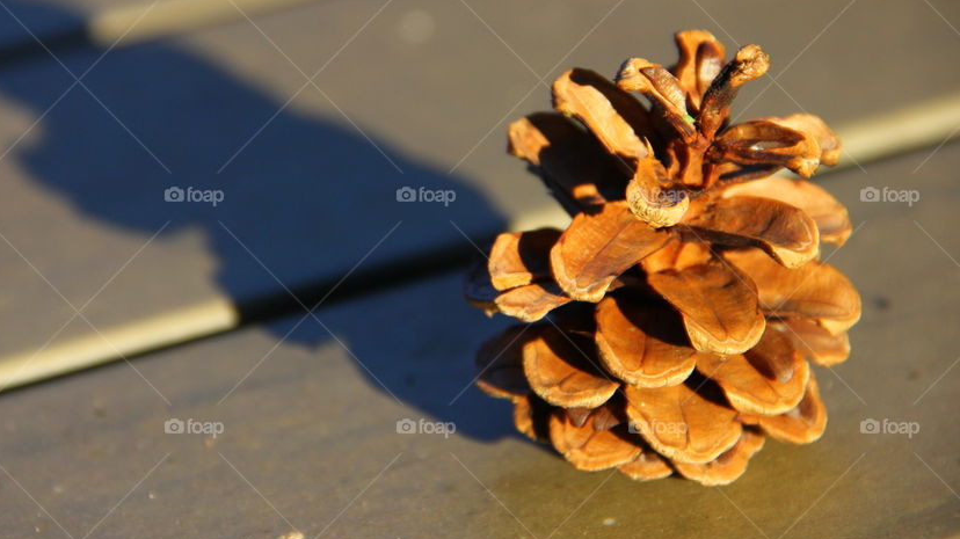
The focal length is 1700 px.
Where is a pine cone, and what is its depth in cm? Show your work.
Position in the image: (668, 274)
Endpoints: (647, 479), (696, 30)
Size in the image = sqrt((696 - 647)^2 + (479 - 30)^2) = 452 px
Actual size ≈ 7.2 cm
Distance from the camera = focal length * actual size / size in the image = 1700 * 7.2 / 452 = 27.1 cm
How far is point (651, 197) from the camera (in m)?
0.25
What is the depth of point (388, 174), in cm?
34.7
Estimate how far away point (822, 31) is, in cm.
36.3
